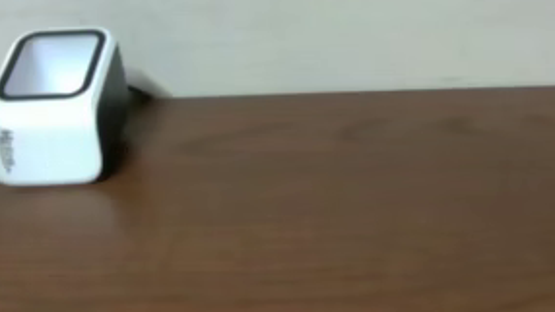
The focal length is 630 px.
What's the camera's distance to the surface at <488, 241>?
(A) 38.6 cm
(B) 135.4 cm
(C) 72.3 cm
(A)
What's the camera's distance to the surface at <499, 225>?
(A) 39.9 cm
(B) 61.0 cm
(A)
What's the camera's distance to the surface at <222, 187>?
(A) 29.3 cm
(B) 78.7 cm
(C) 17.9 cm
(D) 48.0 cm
(D)
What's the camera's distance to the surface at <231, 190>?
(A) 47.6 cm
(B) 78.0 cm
(A)
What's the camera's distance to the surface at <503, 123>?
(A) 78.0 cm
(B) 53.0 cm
(B)
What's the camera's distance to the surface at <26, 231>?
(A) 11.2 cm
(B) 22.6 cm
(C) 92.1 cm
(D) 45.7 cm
(D)
